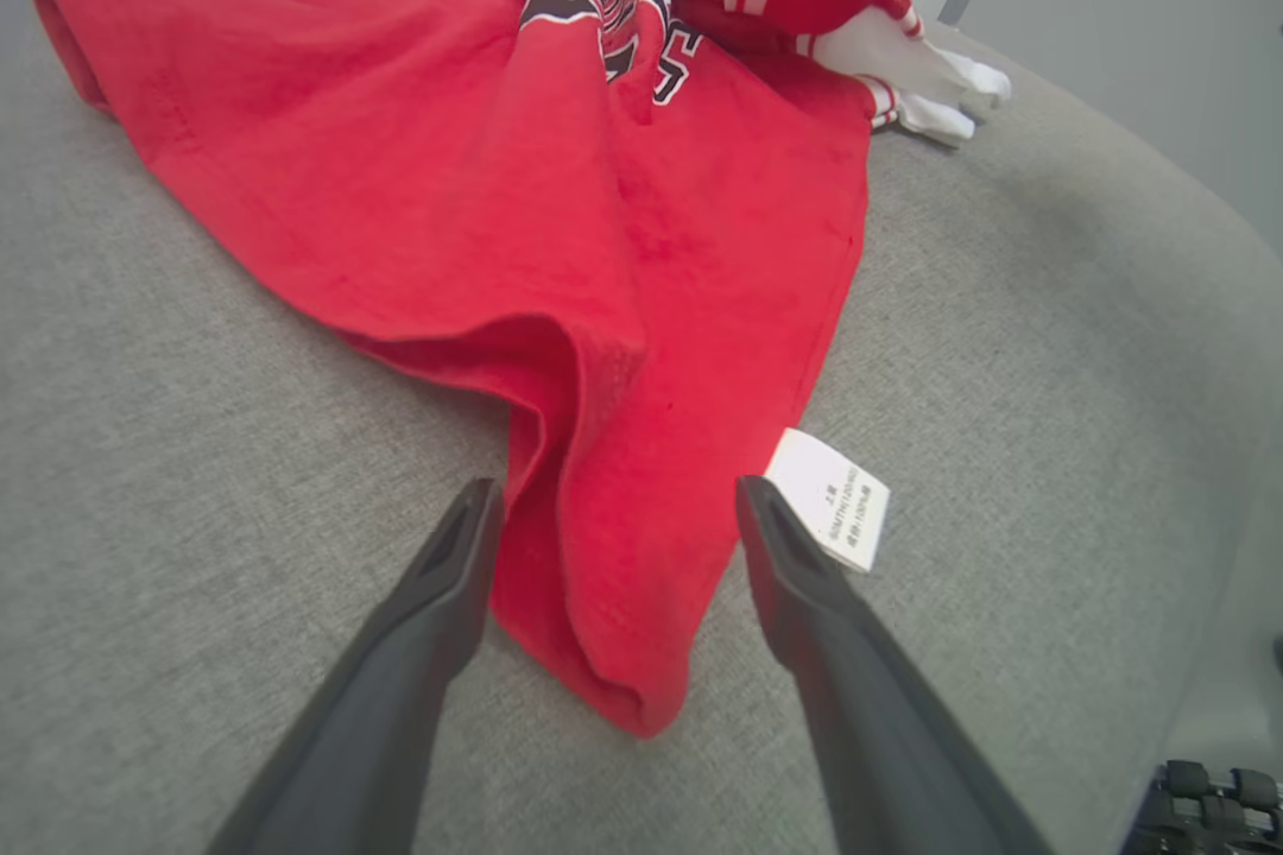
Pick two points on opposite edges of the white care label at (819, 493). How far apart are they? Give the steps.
Real size ≈ 3.3 cm
Edges: (771, 460), (879, 535)
Size in pixels = sqrt((879 - 771)^2 + (535 - 460)^2) = 131 px
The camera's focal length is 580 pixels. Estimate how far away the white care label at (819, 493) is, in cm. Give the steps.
Depth = focal length * real size / size in pixels = 580 * 3.3 / 131 = 14.6 cm
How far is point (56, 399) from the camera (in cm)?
11.7
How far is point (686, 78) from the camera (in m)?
0.22
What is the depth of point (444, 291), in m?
0.14
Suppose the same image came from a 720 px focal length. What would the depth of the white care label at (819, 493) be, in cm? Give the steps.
Depth = focal length * real size / size in pixels = 720 * 3.3 / 131 = 18.1 cm
